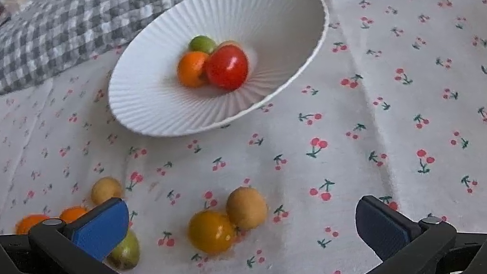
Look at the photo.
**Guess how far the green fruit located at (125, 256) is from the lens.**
~0.229 metres

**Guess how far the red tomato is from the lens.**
~0.298 metres

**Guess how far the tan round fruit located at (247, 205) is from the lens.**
~0.220 metres

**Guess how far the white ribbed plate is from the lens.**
~0.337 metres

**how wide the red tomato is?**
~0.037 metres

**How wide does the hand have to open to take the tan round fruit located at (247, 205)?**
~0.026 metres

